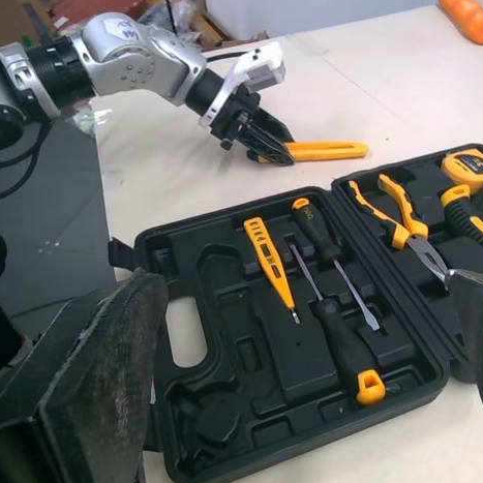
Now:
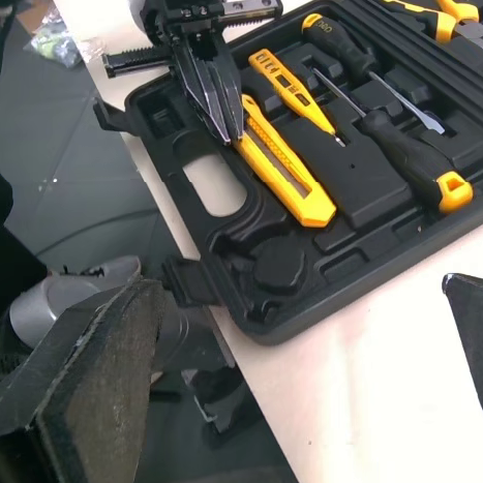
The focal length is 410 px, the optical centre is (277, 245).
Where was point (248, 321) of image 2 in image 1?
[177, 471]
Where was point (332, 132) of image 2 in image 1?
[291, 307]
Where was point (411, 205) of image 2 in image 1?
[337, 388]
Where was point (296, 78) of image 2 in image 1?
[276, 250]
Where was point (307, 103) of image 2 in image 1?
[279, 276]
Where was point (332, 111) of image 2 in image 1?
[296, 287]
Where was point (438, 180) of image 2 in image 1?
[358, 375]
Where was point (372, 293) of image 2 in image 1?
[290, 461]
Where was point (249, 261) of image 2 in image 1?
[197, 407]
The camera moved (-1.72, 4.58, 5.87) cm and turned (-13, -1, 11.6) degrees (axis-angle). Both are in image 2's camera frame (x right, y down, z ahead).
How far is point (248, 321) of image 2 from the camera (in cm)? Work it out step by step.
Match in image 1: (177, 471)
Lens distortion: small
Without the rotation = (177, 471) rotated by (13, 1, -11.6) degrees = (228, 374)
Disparity in y = 374 − 321 = 53 px
Pixels from centre = 374 − 245 = 129 px
Depth = (focal length × move down − pixels from centre × move ahead) ÷ disparity = (410 × 4.58 − 129 × 5.87) ÷ 53 = (1877.8 − 757.23) ÷ 53 = 1120.57 ÷ 53 = 21.1 cm
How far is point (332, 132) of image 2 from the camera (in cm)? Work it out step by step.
Match in image 1: (291, 307)
Lens distortion: small
Without the rotation = (291, 307) rotated by (13, 1, -11.6) degrees = (301, 209)
Disparity in y = 209 − 132 = 77 px
Pixels from centre = 209 − 245 = -36 px
Depth = (focal length × move down − pixels from centre × move ahead) ÷ disparity = (410 × 4.58 − (-36) × 5.87) ÷ 77 = (1877.8 − (-211.32)) ÷ 77 = 2089.12 ÷ 77 = 27.1 cm
